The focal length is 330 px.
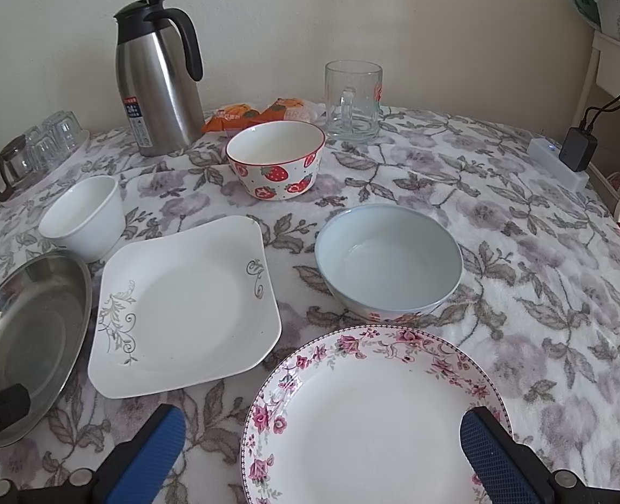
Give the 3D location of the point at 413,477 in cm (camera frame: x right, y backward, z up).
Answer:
(7.0, -17.6, -14.8)

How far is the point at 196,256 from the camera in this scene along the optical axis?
1.055ft

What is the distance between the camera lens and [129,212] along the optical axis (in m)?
0.405

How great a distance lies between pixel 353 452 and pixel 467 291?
18.0 cm

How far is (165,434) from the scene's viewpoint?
0.275ft

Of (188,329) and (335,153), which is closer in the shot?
(188,329)

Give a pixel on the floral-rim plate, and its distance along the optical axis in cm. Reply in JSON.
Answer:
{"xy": [376, 456], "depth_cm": 18.9}

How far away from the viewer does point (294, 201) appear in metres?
0.385

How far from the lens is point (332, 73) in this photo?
0.412 m

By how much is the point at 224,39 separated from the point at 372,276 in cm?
56.7

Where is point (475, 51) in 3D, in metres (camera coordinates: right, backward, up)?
(0.306, -0.499, 0.404)

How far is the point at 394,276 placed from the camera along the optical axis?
10.87 inches

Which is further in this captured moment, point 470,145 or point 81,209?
point 470,145

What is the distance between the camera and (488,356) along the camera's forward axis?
0.776 ft

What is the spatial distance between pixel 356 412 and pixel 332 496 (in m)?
0.063

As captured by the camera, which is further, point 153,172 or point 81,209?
point 153,172

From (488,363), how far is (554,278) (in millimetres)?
146

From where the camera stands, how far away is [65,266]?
0.313 m
